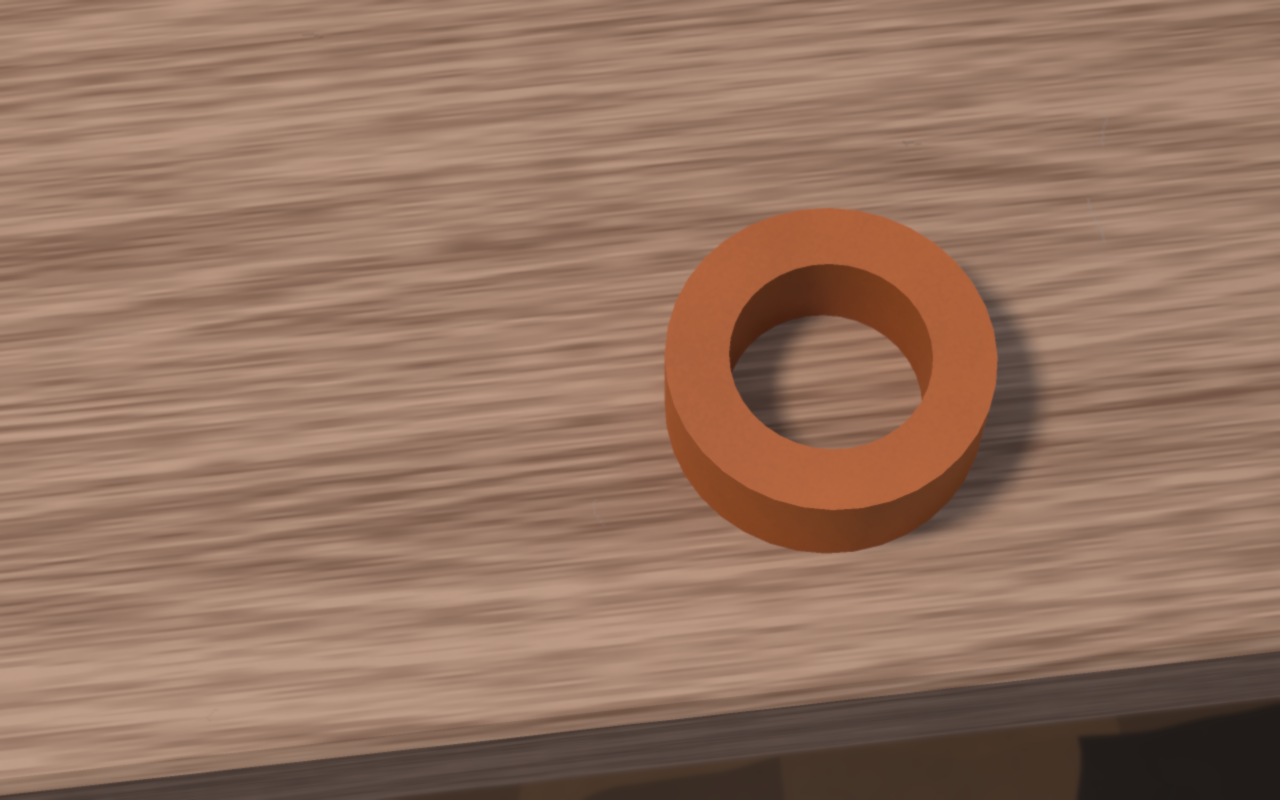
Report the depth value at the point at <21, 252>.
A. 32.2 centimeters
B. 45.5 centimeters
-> B.
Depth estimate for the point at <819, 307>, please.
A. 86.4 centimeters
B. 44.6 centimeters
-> B.
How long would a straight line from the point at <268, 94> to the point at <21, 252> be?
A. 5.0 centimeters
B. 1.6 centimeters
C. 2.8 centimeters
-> A.
